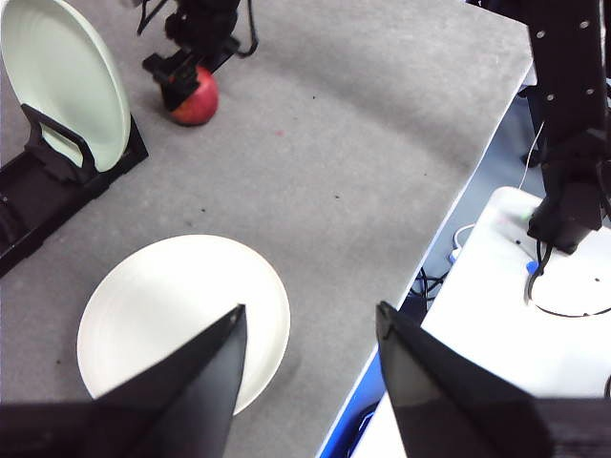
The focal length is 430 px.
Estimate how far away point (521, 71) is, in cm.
69.7
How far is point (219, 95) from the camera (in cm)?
63.7
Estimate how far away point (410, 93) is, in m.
0.656
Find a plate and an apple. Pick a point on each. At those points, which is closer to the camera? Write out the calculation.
Plate: at (175, 286), depth ≈ 46.7 cm
Apple: at (200, 105), depth ≈ 58.1 cm
Depths: 46.7 < 58.1
Answer: plate
